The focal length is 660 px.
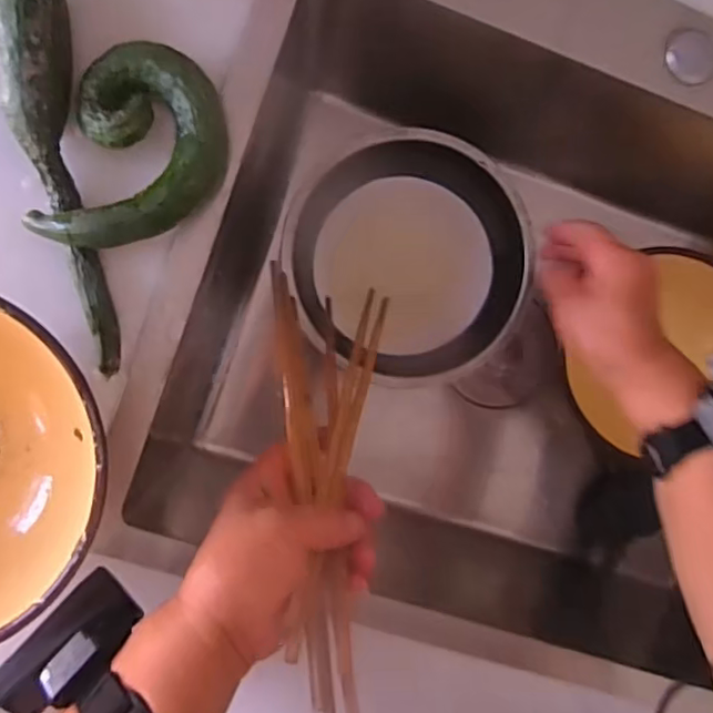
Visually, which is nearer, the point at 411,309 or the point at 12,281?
the point at 12,281

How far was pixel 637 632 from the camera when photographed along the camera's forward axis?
60.8cm

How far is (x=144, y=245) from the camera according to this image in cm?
38.7

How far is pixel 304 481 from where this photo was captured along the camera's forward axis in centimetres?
38.4

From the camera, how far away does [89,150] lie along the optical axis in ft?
1.264

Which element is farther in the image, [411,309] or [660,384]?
[411,309]

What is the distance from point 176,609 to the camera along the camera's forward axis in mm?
324

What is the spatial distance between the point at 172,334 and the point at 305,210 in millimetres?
174

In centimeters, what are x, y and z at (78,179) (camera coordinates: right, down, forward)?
(-16.1, -10.4, 37.9)

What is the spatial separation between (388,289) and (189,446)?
8.42 inches

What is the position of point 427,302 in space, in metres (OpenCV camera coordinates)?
(0.059, -0.047, 0.540)

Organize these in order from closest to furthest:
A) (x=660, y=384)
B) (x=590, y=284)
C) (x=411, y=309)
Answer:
(x=660, y=384) < (x=590, y=284) < (x=411, y=309)

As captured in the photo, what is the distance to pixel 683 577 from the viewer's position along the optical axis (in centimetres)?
38.0

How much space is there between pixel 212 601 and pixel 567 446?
0.605 m

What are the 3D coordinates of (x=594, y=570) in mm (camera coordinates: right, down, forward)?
(228, 202, 638)

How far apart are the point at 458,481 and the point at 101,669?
1.956 ft

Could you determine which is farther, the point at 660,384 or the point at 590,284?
the point at 590,284

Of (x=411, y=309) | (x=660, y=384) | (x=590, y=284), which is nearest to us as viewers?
(x=660, y=384)

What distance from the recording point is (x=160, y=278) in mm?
390

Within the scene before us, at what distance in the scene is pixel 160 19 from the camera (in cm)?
38.6

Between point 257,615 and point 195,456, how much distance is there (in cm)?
26.6

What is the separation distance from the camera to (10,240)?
425mm

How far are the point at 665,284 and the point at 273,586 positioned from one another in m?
0.466
